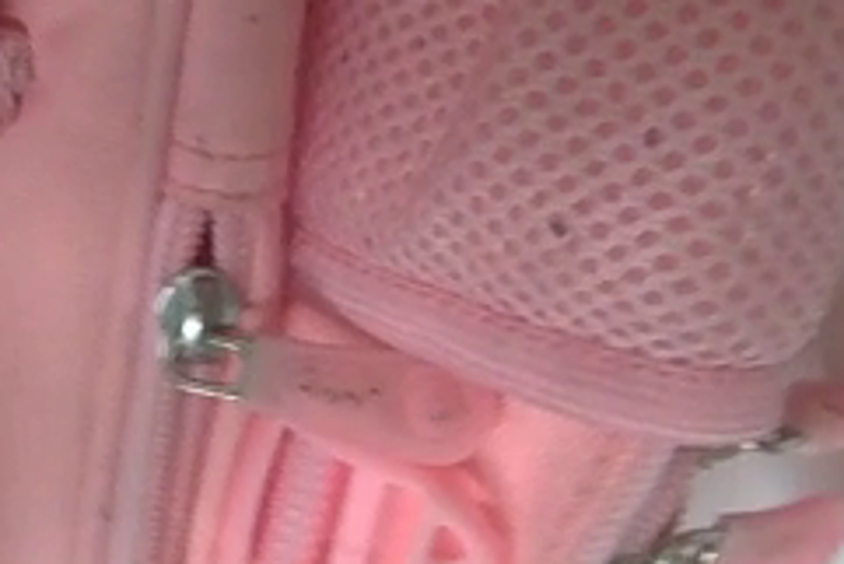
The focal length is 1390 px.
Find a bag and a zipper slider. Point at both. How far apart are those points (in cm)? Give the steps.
Bag: at (113, 22), depth: about 16.1 cm
Zipper slider: at (362, 397), depth: about 16.1 cm
Difference across the image: about 5.2 cm
Depth difference = 16.1 - 16.1 = 0.0 cm
Straight-line distance = sqrt(difference across the image^2 + depth difference^2) = sqrt(5.2^2 + 0.0^2) = 5.2 cm
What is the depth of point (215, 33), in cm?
15.6
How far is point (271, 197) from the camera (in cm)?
16.2
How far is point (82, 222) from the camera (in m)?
0.170
